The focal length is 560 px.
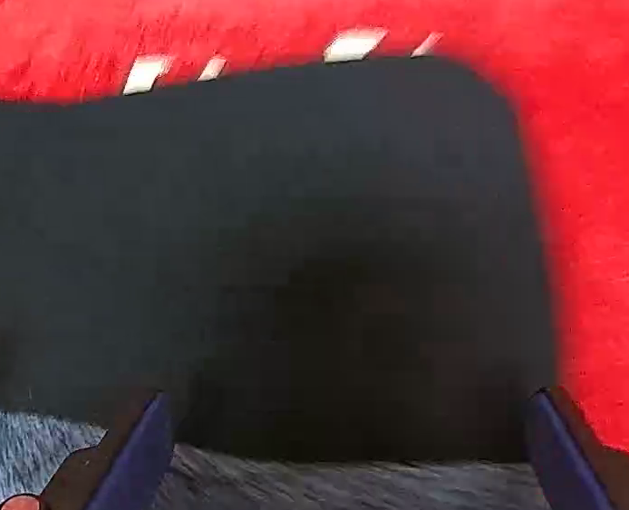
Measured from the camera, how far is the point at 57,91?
29.4 cm

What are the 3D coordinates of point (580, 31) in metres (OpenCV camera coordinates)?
(0.162, -0.138, 0.295)

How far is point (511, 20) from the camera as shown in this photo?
302mm

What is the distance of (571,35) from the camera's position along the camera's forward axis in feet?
0.96

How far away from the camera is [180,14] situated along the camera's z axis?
330 millimetres

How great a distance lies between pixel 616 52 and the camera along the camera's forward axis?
0.919 feet

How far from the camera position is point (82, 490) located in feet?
0.28

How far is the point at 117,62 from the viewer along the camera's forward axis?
30.4 centimetres

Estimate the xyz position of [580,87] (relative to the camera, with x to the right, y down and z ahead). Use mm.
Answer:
(138, -88, 258)

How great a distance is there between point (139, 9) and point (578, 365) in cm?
34.4

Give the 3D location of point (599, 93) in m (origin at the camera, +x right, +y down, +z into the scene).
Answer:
(0.148, -0.085, 0.255)

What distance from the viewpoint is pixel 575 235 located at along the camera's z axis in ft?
0.67

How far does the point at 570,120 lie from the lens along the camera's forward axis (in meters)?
0.24
